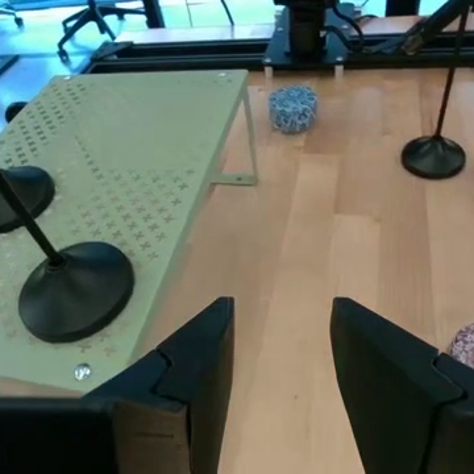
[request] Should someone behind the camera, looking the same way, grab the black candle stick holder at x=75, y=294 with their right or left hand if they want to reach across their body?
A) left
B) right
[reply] B) right
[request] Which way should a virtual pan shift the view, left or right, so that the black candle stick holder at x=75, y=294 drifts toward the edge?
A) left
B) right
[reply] B) right
